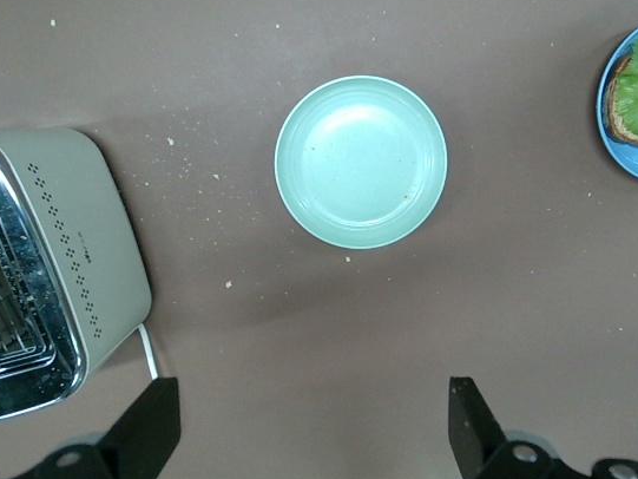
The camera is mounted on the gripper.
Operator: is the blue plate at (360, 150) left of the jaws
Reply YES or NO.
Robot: NO
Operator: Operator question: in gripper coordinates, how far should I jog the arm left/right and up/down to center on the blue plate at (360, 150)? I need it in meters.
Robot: You'd move 0.028 m right and 0.104 m up.
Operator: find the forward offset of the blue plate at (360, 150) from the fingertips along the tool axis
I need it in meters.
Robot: 0.385 m more.
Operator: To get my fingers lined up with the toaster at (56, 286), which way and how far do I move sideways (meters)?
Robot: 0.231 m left, roughly.
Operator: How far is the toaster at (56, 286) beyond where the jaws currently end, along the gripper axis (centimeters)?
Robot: The toaster at (56, 286): 21.3 cm.
